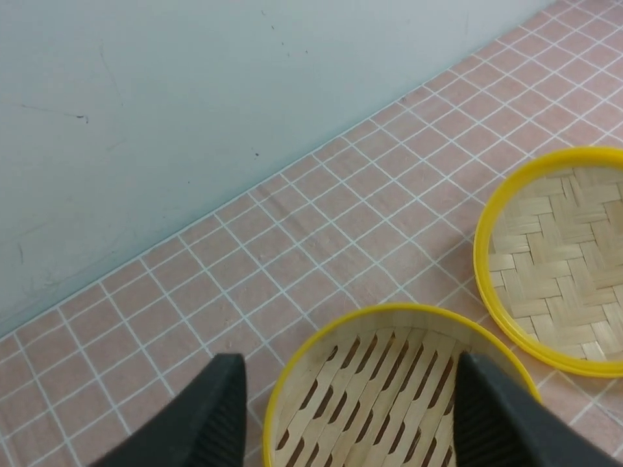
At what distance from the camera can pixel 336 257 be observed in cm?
64.3

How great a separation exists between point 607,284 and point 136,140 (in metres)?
0.48

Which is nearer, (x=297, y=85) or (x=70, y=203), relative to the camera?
(x=70, y=203)

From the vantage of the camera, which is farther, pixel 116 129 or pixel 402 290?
pixel 402 290

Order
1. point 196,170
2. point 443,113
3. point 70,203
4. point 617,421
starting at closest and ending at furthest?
point 617,421 → point 70,203 → point 196,170 → point 443,113

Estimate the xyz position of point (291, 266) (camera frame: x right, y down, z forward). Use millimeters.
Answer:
(-22, 37, 641)

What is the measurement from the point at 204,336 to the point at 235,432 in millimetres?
499

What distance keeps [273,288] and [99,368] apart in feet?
0.62

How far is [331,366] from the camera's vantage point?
0.53 m

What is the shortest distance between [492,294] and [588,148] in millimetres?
183

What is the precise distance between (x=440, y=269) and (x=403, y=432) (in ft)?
0.63

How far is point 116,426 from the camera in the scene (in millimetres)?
546

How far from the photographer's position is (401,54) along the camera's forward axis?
0.73 metres

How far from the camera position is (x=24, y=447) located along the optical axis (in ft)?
1.78

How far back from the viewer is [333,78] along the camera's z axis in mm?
680

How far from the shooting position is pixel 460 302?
591 mm

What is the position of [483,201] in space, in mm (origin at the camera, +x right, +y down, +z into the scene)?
(198, -37, 674)

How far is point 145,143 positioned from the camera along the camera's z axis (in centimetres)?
57.4

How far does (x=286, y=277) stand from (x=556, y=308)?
0.27m

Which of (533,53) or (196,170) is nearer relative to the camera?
(196,170)

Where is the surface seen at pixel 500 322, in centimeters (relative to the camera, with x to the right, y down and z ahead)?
(17.7, 8.3, 54.3)

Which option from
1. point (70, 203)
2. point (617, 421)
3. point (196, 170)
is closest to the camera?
point (617, 421)

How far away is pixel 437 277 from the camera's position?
24.16 inches
